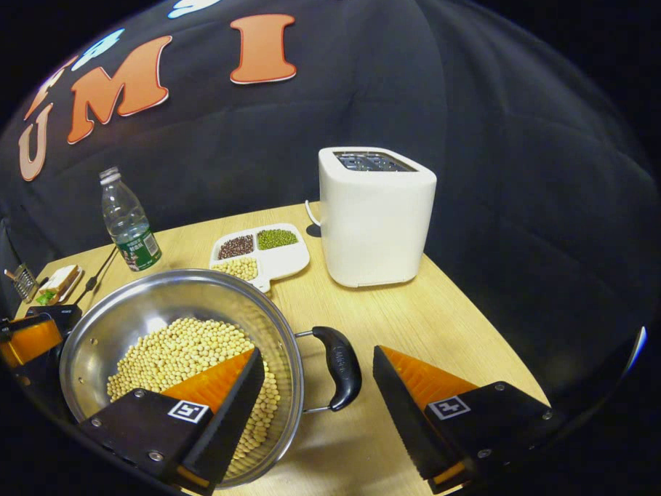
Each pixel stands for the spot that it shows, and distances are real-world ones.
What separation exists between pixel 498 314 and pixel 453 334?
0.541 meters

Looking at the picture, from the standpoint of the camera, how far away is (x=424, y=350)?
20.5cm

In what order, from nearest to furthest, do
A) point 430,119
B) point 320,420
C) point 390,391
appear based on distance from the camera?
point 390,391 < point 320,420 < point 430,119

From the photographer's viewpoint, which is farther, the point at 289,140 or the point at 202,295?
the point at 289,140

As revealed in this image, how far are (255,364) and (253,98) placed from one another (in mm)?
602

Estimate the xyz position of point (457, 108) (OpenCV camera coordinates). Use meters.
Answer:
(0.405, -0.487, 0.514)

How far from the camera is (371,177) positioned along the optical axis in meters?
0.216

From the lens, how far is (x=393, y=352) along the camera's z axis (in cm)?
12.9

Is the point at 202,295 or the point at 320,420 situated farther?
the point at 202,295

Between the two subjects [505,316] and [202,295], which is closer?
[202,295]

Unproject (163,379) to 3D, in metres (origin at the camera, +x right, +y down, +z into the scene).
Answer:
(-0.162, 0.149, 0.149)

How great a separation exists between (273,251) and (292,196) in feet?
1.065

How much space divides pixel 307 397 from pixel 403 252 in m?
0.200

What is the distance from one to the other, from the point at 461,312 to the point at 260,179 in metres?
0.553

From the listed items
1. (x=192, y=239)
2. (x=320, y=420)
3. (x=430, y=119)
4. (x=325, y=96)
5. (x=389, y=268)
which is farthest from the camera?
(x=430, y=119)

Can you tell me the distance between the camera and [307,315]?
256 millimetres

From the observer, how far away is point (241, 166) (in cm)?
52.9

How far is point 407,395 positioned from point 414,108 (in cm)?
76.3

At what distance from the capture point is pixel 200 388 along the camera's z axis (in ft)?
0.264

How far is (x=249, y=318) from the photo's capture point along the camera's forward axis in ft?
0.662

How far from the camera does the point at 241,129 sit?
472 mm

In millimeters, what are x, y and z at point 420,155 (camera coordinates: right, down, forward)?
(292, -334, 650)

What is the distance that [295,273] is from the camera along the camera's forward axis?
30.7cm
